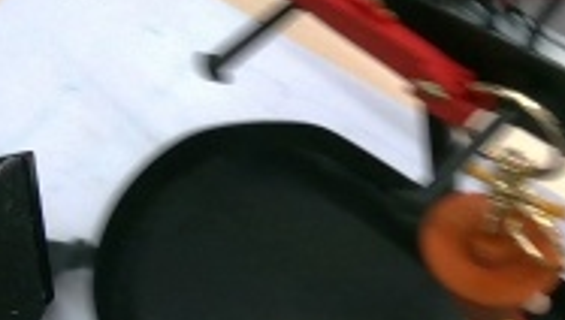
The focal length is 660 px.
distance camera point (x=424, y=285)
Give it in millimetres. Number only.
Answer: 314
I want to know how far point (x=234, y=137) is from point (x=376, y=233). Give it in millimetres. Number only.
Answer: 92
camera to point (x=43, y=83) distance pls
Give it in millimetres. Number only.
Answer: 444
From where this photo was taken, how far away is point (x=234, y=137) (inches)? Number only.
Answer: 14.1
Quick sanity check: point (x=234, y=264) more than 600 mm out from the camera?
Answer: No.
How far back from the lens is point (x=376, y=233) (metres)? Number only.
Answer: 0.333
